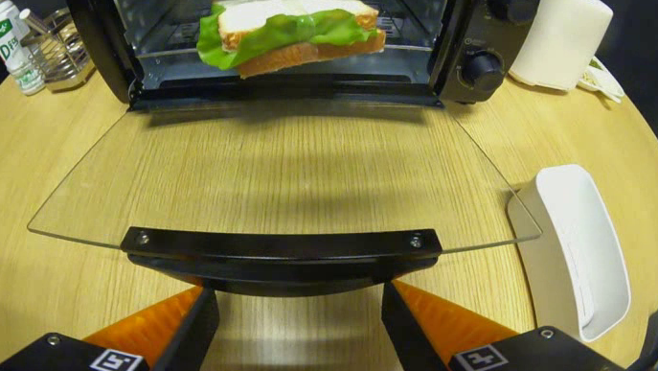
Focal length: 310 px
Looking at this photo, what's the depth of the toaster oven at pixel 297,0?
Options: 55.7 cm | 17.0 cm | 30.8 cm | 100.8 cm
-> 17.0 cm
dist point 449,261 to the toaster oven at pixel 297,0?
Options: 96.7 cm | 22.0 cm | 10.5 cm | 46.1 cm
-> 22.0 cm
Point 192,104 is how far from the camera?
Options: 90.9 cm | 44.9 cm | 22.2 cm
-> 22.2 cm
